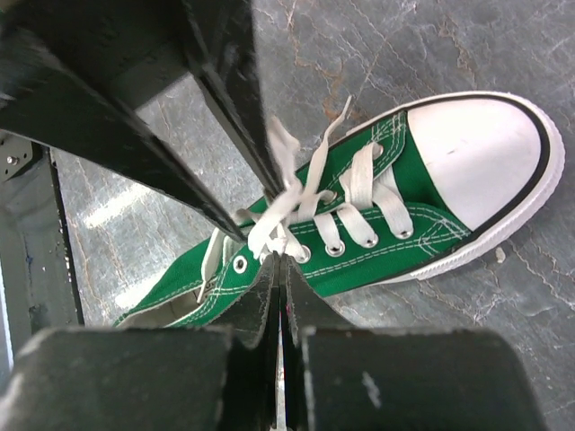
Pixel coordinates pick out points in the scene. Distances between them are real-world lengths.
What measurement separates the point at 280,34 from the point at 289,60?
0.080 feet

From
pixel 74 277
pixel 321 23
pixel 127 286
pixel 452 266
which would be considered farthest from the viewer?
pixel 74 277

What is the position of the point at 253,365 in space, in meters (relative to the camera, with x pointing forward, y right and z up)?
(0.045, -0.004, -0.019)

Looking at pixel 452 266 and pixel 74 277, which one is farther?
pixel 74 277

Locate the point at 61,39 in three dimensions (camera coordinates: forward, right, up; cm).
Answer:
(8.6, -5.6, 4.4)

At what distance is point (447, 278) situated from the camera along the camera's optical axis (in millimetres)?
199

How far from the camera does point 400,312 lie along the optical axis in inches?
8.22

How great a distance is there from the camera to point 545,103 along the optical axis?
0.185m

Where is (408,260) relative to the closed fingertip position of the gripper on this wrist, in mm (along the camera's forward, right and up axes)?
(27, 63, -2)

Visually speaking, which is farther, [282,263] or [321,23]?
[321,23]

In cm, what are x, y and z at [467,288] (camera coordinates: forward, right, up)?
(19.4, 10.1, -4.0)

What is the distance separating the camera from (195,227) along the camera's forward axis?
286 millimetres

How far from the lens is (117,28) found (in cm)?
9.6

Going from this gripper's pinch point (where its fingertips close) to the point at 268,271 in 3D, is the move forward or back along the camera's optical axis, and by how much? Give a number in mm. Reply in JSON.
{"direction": "back", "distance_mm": 27}

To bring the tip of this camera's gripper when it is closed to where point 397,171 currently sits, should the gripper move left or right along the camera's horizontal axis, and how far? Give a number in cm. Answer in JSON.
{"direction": "right", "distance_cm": 5.8}

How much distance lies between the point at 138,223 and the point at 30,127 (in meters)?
0.244

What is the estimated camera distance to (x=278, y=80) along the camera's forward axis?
0.262 m

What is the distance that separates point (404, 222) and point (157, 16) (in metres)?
0.128

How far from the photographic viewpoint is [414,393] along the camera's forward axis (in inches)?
1.19

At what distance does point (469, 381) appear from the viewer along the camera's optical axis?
0.101ft

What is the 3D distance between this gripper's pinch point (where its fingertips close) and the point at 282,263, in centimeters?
1.6

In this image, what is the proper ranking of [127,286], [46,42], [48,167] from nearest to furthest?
[46,42], [127,286], [48,167]

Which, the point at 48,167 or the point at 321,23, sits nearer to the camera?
the point at 321,23

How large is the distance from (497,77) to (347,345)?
0.716 feet

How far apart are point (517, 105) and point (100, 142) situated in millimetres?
174

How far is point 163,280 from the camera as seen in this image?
9.15 inches

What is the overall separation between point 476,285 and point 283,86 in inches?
7.26
